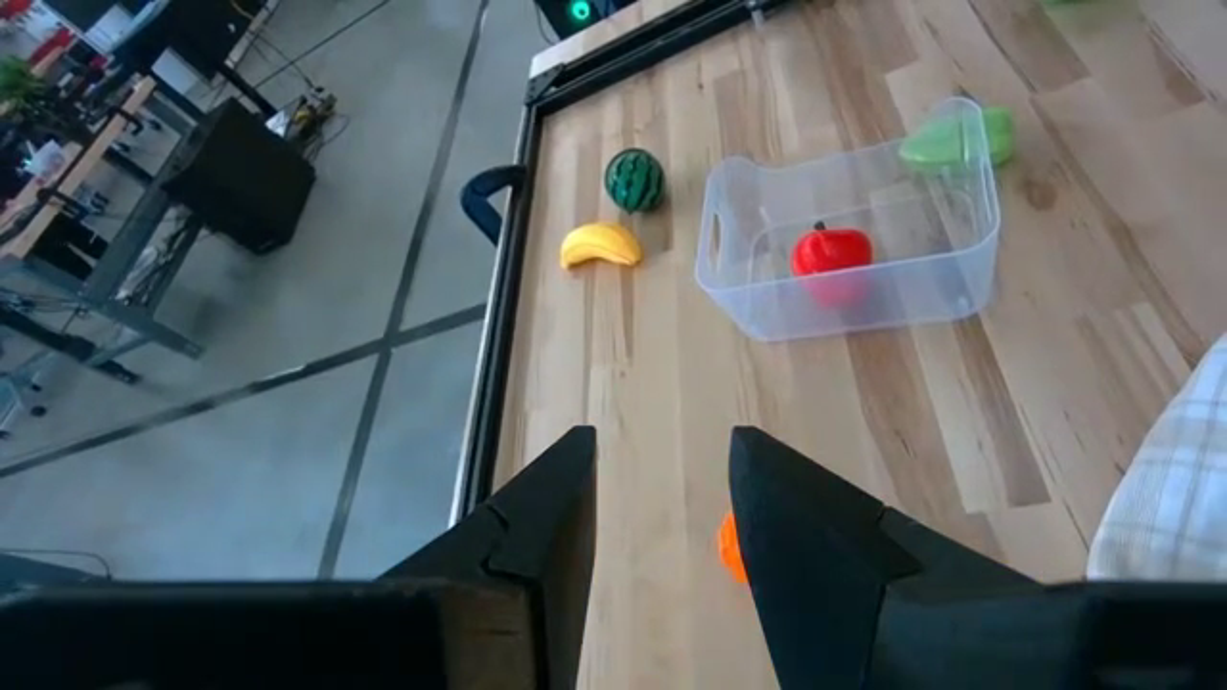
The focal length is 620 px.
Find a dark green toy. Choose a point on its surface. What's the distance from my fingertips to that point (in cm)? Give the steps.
Where the fingertips would meet: at (675, 458), depth ≈ 11.0 cm
Dark green toy: at (633, 173), depth ≈ 60.9 cm
Ahead = object depth - fingertip depth = 60.9 - 11.0 = 49.9 cm
Right of the fingertips ≈ 0.5 cm
Down from the fingertips ≈ -19.2 cm
Distance = √(ahead² + right² + down²) = √(49.9² + 0.5² + (-19.2)²) = 53.5 cm
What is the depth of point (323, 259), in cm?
293.7
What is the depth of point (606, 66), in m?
0.814
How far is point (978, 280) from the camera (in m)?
0.398
